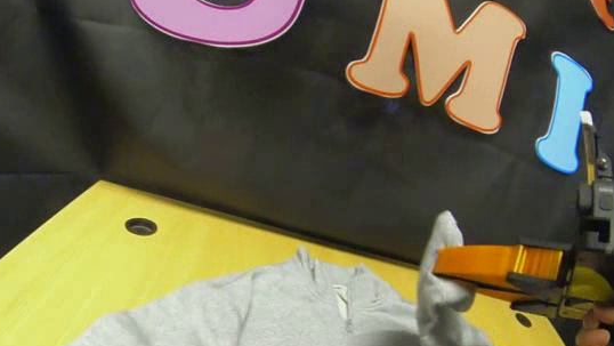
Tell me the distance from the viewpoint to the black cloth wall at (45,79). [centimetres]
49.0 centimetres

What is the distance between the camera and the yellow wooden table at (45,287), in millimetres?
326 millimetres

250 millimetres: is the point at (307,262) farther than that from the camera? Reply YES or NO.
YES

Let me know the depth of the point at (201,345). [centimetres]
33.5 centimetres

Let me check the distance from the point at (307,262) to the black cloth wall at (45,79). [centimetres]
56.7 centimetres

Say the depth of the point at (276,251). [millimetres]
593 millimetres

